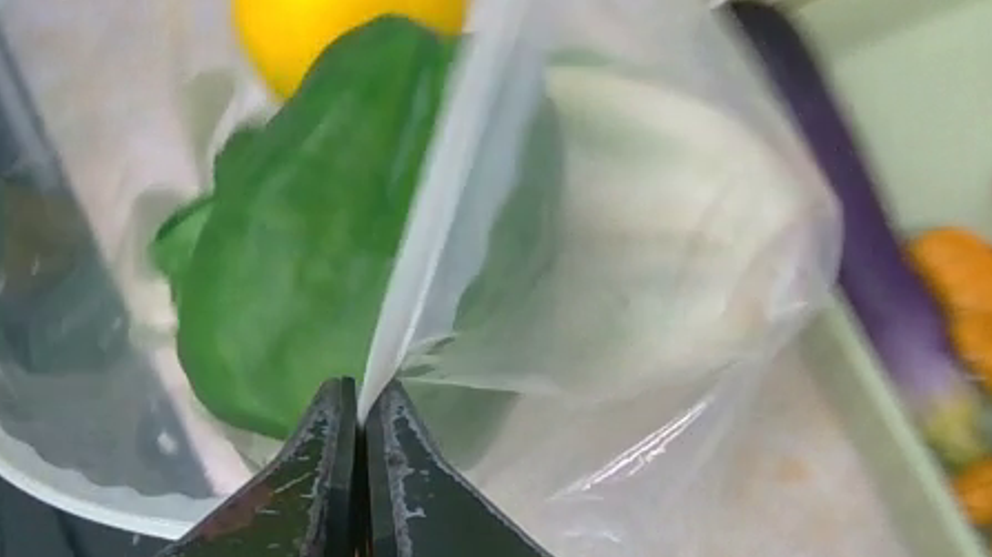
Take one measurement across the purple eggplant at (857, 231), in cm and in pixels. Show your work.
Physical size ≈ 19.4 cm
Edge pixels: (742, 1), (971, 460)
Size in pixels = sqrt((971 - 742)^2 + (460 - 1)^2) = 513 px
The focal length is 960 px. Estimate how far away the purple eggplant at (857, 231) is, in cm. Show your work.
Distance = focal length * physical size / size in pixels = 960 * 19.4 / 513 = 36.3 cm
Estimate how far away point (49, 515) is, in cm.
42.2
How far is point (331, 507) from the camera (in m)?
0.095
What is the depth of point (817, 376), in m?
0.379
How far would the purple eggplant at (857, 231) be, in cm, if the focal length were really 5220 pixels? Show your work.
Distance = focal length * physical size / size in pixels = 5220 * 19.4 / 513 = 197.4 cm
